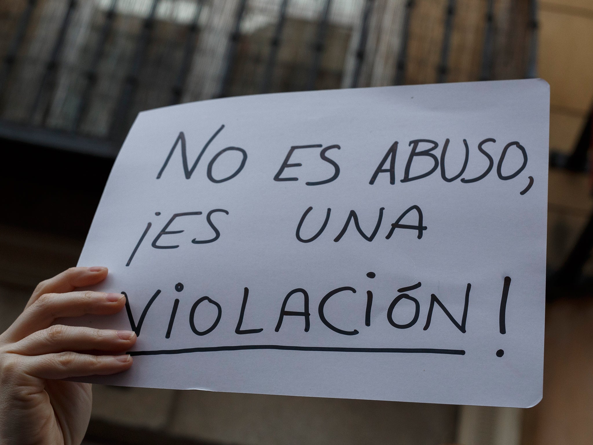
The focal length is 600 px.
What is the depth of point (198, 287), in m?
0.39
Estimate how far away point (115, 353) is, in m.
0.38
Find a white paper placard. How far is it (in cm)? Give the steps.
Pixel: (335, 243)
Edge pixels: (82, 254), (545, 236)
Apparent size = sqrt((545 - 82)**2 + (254 - 236)**2) = 463 px
Physical size ~ 29.3 cm
Depth = focal length * physical size / apparent size = 600 * 29.3 / 463 = 38.0 cm
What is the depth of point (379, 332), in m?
0.36
